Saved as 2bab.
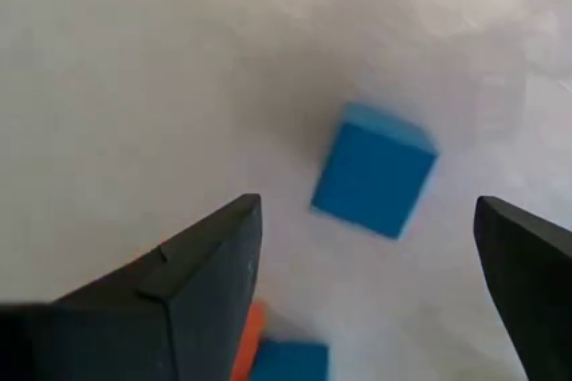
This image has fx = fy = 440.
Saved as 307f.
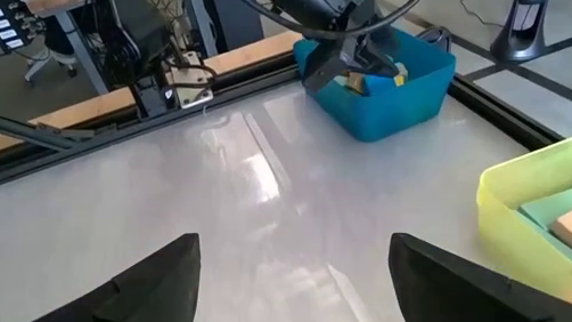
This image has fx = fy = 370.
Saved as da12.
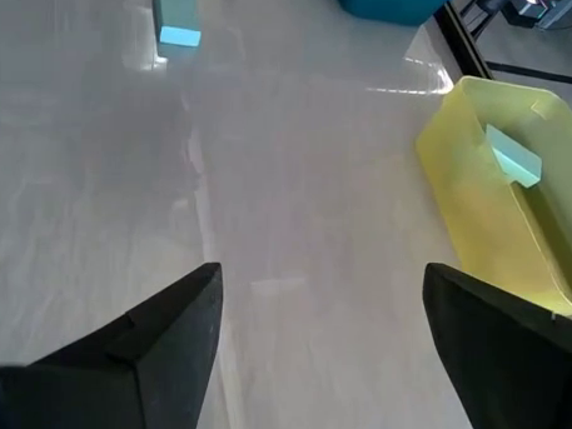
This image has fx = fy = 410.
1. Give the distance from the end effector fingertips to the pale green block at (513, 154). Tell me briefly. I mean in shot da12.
The pale green block at (513, 154) is located 30.8 centimeters from the end effector's fingertips.
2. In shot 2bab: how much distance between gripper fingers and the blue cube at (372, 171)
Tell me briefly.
The blue cube at (372, 171) is located 3.6 centimeters from the end effector's fingertips.
